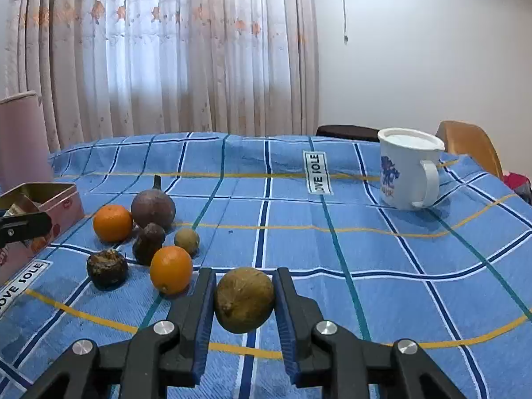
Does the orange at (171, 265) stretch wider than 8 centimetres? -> No
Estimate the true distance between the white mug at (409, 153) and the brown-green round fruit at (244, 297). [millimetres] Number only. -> 297
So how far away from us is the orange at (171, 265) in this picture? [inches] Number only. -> 7.8
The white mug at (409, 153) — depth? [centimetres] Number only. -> 28.9
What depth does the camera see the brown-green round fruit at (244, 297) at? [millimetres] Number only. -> 102
